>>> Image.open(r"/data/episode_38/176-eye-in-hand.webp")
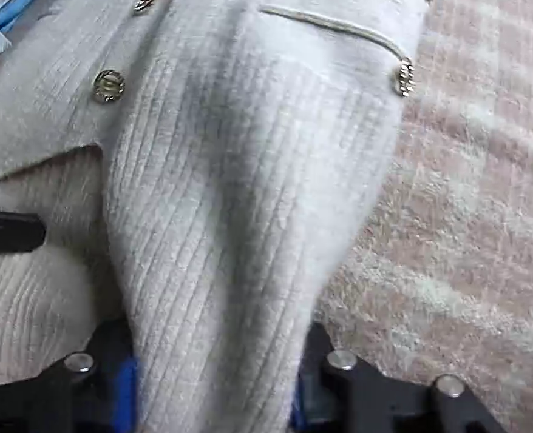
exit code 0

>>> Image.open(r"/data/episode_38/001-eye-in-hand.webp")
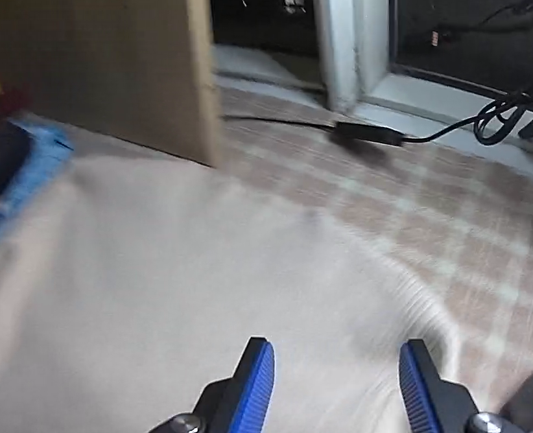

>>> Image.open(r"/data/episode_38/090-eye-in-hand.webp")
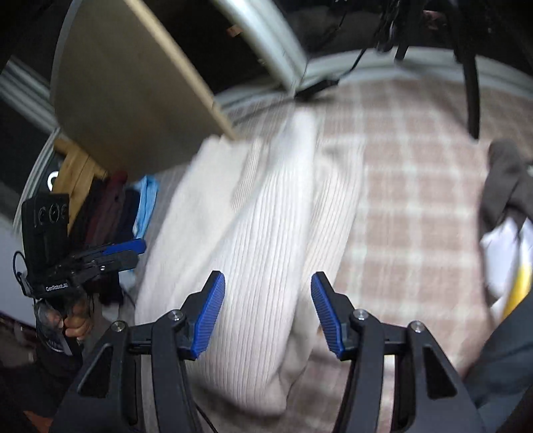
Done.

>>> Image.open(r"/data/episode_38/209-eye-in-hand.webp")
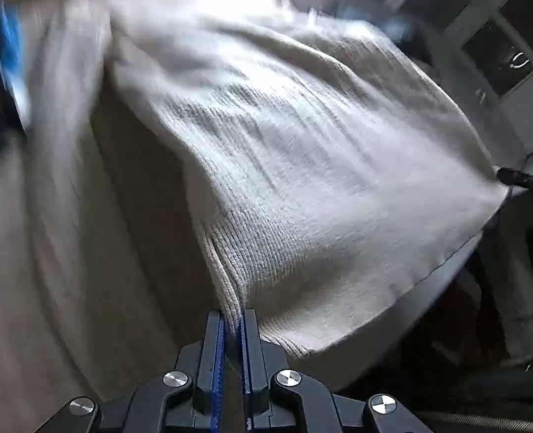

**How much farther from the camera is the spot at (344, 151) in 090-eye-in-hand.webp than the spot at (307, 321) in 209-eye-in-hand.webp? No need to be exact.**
5 centimeters

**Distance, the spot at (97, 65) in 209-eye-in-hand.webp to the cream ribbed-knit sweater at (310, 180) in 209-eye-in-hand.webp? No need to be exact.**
27 centimeters

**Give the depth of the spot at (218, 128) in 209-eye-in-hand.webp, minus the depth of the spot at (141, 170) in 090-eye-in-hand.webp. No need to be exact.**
-28 centimeters

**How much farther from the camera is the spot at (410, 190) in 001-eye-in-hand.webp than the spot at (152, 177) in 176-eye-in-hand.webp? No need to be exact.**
21 centimeters

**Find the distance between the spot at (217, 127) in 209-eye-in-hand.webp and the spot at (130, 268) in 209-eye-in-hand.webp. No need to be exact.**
12 centimeters

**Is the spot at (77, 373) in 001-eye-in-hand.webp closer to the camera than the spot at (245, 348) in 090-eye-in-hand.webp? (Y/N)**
N

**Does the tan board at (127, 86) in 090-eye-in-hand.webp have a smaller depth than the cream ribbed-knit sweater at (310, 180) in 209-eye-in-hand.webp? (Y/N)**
N

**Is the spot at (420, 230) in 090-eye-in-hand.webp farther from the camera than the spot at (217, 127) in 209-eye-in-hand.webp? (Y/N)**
N

